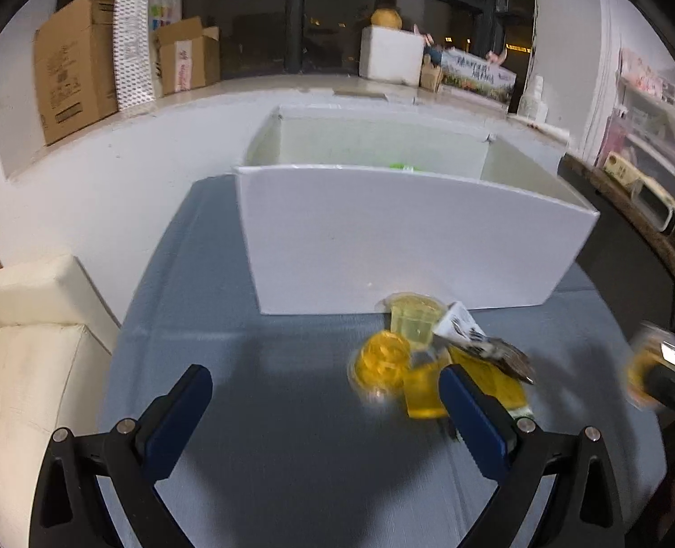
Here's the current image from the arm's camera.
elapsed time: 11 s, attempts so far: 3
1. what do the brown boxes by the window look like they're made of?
cardboard
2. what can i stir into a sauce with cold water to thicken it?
cornstarch
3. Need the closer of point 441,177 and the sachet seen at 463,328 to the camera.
point 441,177
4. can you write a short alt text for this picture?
a robot gripper reaches over a blue-grey table with a few small items in front of a white container.
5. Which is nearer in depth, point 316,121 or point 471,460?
point 471,460
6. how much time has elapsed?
11 s
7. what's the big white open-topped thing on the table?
a white box
